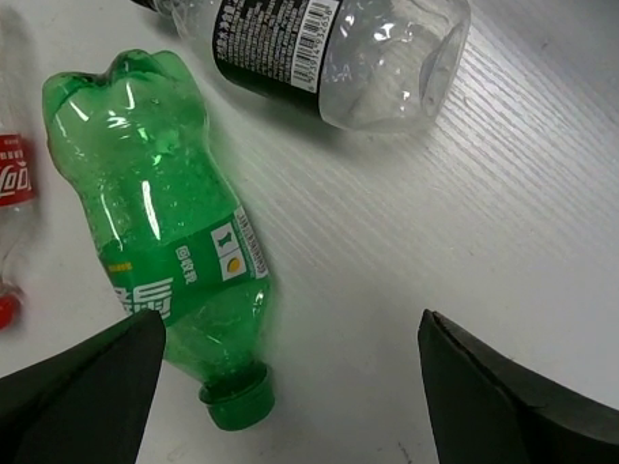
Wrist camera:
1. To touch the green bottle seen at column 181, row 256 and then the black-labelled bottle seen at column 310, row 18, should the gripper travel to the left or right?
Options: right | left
right
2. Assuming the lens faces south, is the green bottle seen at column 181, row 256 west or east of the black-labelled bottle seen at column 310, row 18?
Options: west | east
east
